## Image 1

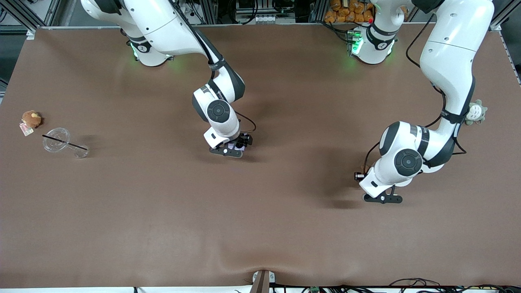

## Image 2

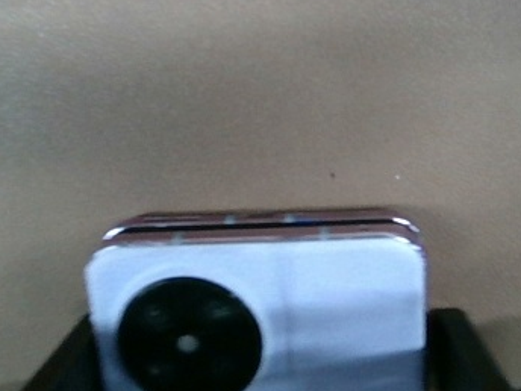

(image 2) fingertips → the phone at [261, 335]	4.2 cm
